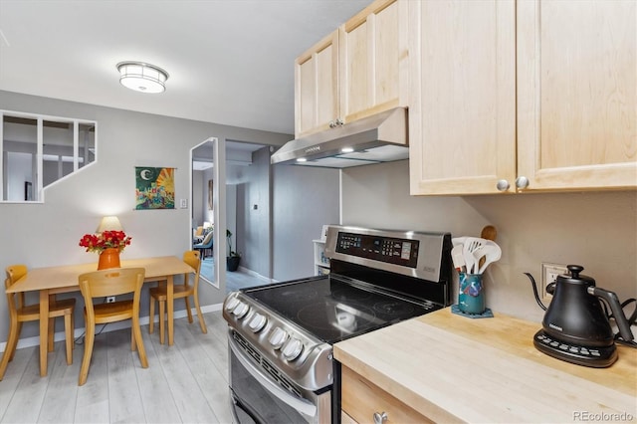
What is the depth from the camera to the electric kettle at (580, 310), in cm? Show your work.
Edges: (533, 342), (636, 342)
Physical span parallel to the image plane ≈ 27.6 cm
Apparent span = 636 - 533 = 103 px
Focal length ≈ 300 px
Depth = focal length × physical span / apparent span = 300 × 27.6 / 103 = 80.4 cm
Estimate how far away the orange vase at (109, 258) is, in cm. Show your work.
Edges: (98, 259), (120, 259)
Physical span parallel to the image plane ≈ 19.4 cm
Apparent span = 120 - 98 = 22 px
Depth = focal length × physical span / apparent span = 300 × 19.4 / 22 = 264.5 cm
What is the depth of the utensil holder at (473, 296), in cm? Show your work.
Edges: (472, 273), (471, 315)
Physical span parallel to the image plane ≈ 15.4 cm
Apparent span = √((472 - 471)² + (315 - 273)²) = 42 px
Depth = focal length × physical span / apparent span = 300 × 15.4 / 42 = 110.0 cm
